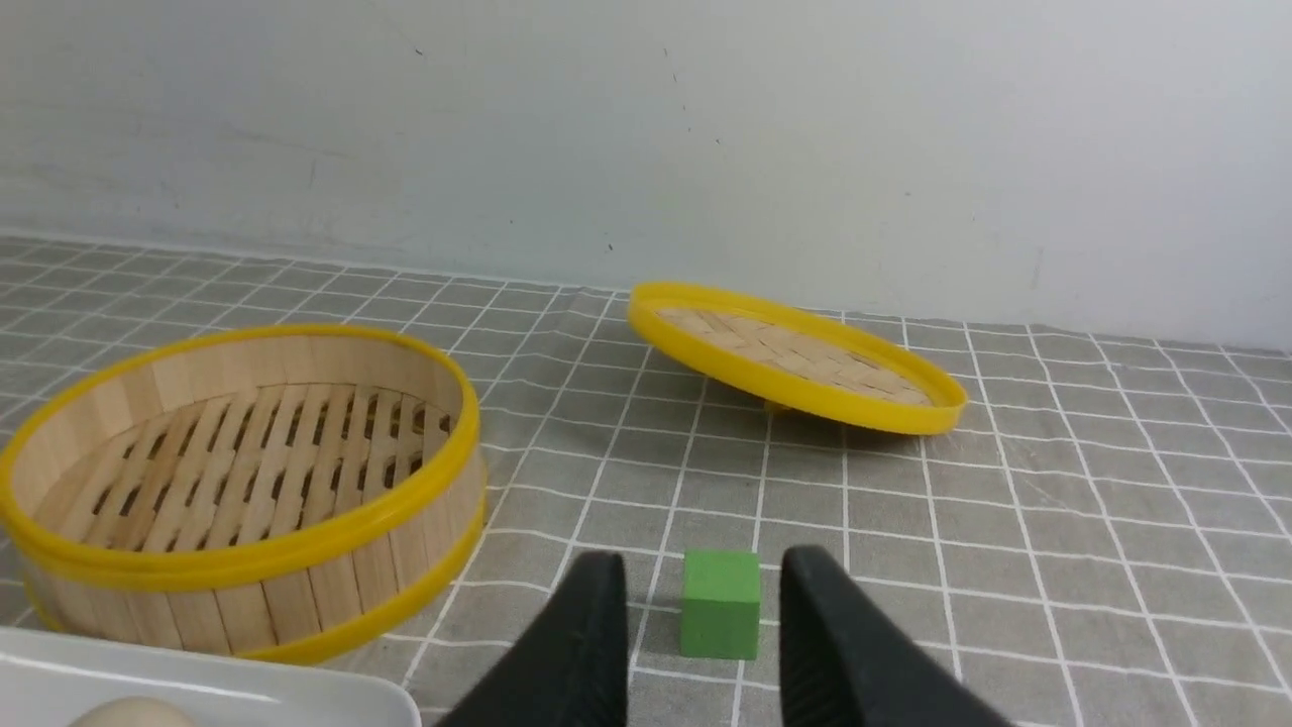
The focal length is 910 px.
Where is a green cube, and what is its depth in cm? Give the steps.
Position in the image: (720, 572)
Opposite edges: (718, 657), (724, 551)
Size in the image = √((724 − 718)² + (657 − 551)²) = 106 px
Real size ≈ 4.7 cm
Depth = focal length × real size ÷ size in the image = 910 × 4.7 ÷ 106 = 40.3 cm
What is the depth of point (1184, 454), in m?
0.56
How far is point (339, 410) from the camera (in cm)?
54.5
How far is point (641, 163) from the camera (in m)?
0.72
